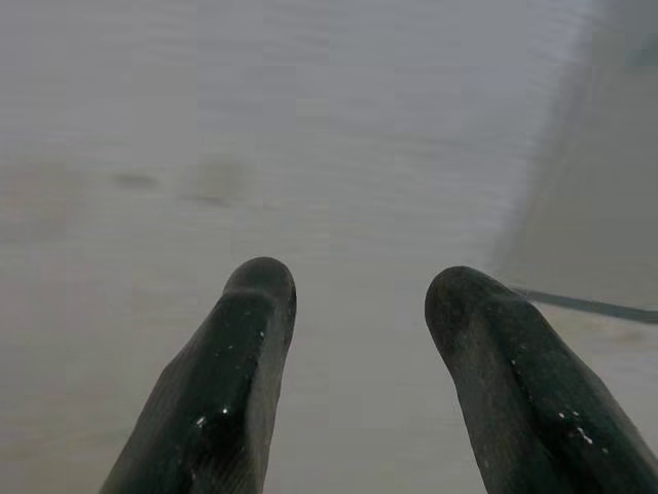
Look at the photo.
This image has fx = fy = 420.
### Kindly provide the distance between pixel [412, 203] and pixel [596, 140].
Options: 3.5 inches | 6.2 inches
3.5 inches

### Compare pixel [246, 197] with pixel [637, 444]: which one is closer to the camera?
Options: pixel [246, 197] | pixel [637, 444]
pixel [637, 444]

### Which object, pixel [171, 263] or pixel [506, 372], has more distance to the camera?
Options: pixel [171, 263] | pixel [506, 372]
pixel [171, 263]

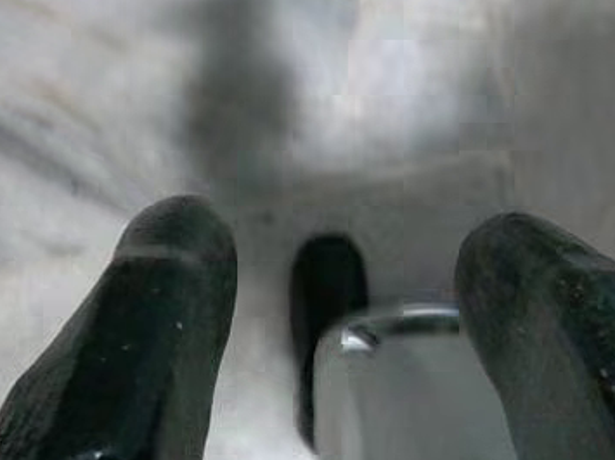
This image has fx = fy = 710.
### Kindly provide the distance between pixel [603, 345] and pixel [343, 265].
Options: 11.2 inches | 47.2 inches | 23.0 inches | 97.0 inches
23.0 inches

### Compare pixel [343, 265] with pixel [608, 343]: which one is closer to the camera?
Options: pixel [608, 343] | pixel [343, 265]
pixel [608, 343]

### Which object, pixel [224, 241] or pixel [499, 31], has more distance to the camera?
Options: pixel [499, 31] | pixel [224, 241]
pixel [499, 31]

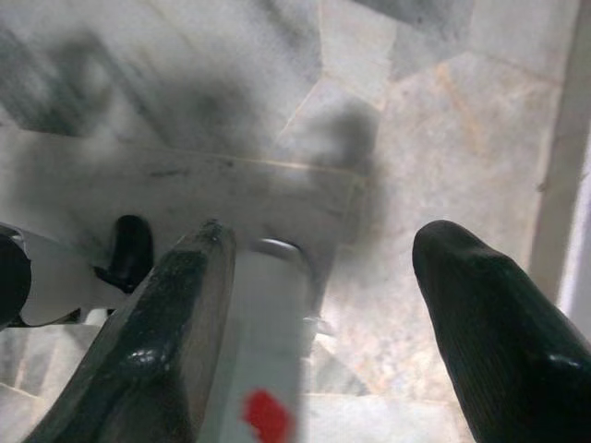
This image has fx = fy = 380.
### Kindly provide the distance between pixel [136, 299] and pixel [399, 359].
Options: 8.7 inches | 14.9 inches | 25.5 inches
25.5 inches

### Compare pixel [262, 80] with pixel [136, 299]: which one is closer to the camera?
Options: pixel [136, 299] | pixel [262, 80]
pixel [136, 299]

### Which object, pixel [47, 381] or pixel [483, 286], has more distance to the camera?
Options: pixel [47, 381] | pixel [483, 286]
pixel [47, 381]

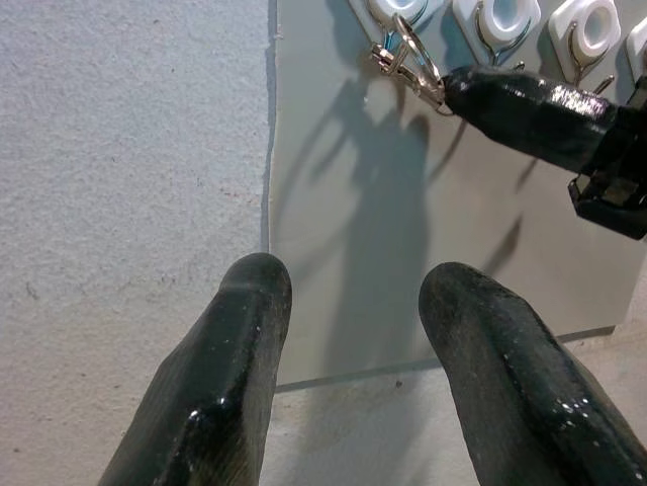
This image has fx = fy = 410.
### Kindly provide the distance between pixel [473, 110] and pixel [542, 41].
Options: 3.1 inches | 1.7 inches
3.1 inches

### Compare pixel [121, 84] with pixel [584, 45]: which one is closer to the camera?
Options: pixel [584, 45] | pixel [121, 84]
pixel [121, 84]

### Which object, pixel [351, 437] or pixel [473, 110], has more distance to the camera?
Options: pixel [351, 437] | pixel [473, 110]
pixel [351, 437]

